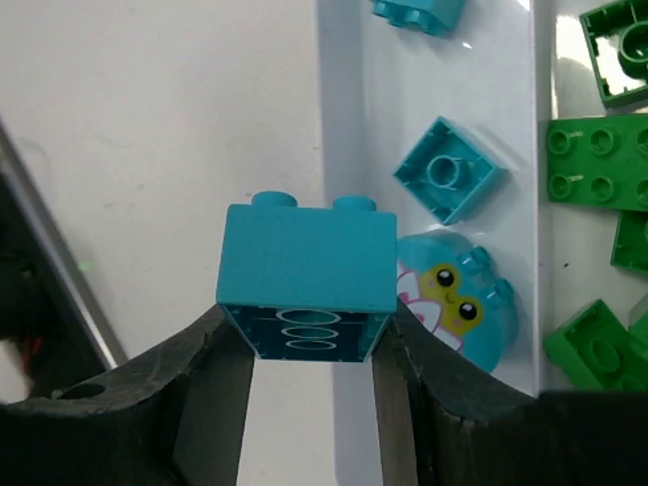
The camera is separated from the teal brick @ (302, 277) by 9 cm.
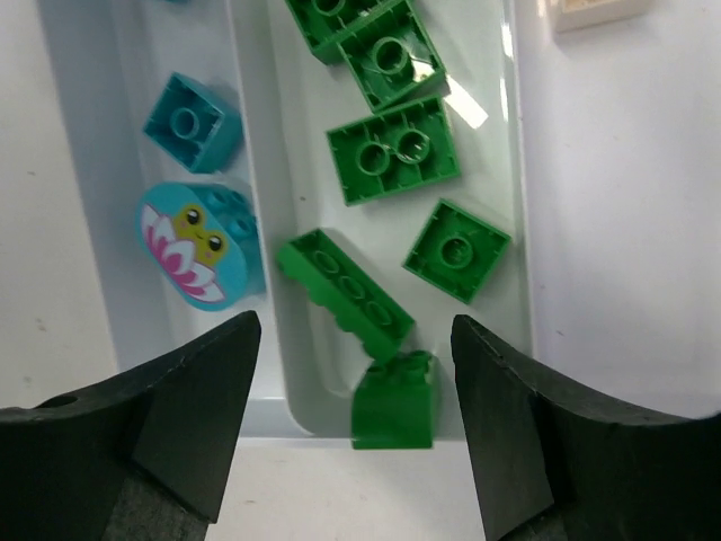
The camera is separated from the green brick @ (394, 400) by 17 cm.
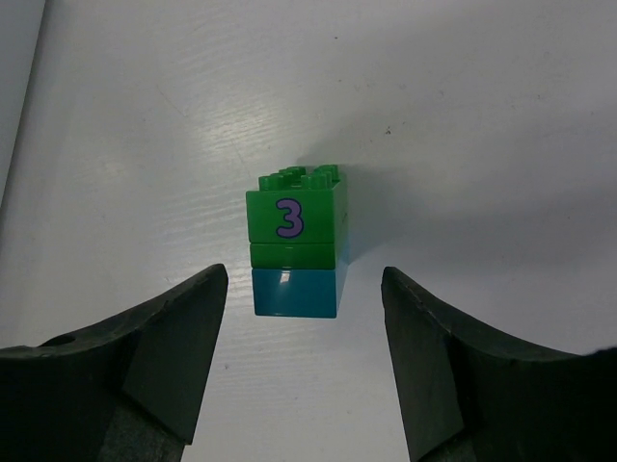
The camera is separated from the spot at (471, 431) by 7 cm.
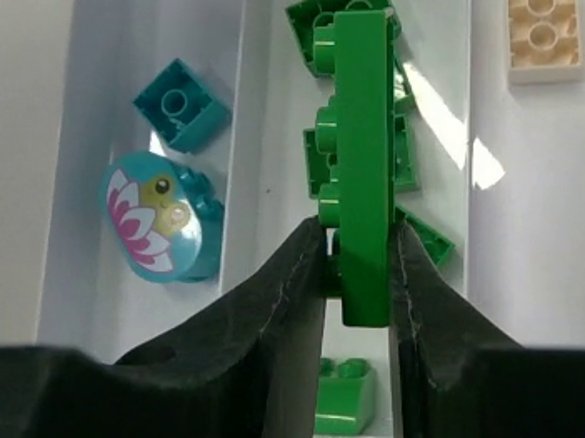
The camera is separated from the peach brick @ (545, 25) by 27 cm.
